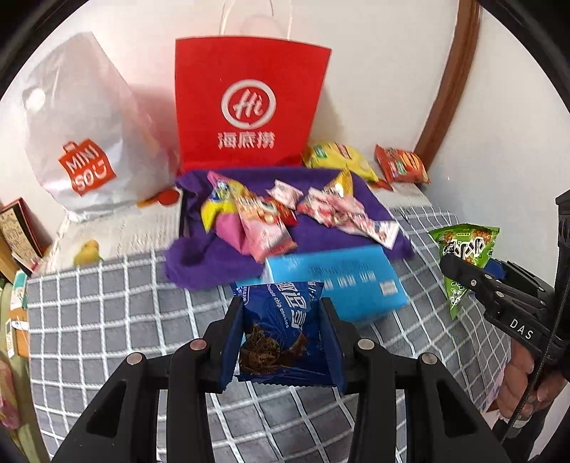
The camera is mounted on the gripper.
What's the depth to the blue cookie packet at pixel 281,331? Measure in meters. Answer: The camera is 0.107 m from the blue cookie packet at pixel 281,331.
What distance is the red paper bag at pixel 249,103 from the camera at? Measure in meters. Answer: That's 0.282 m.
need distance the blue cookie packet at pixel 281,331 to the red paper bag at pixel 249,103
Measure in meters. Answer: It's about 0.321 m.
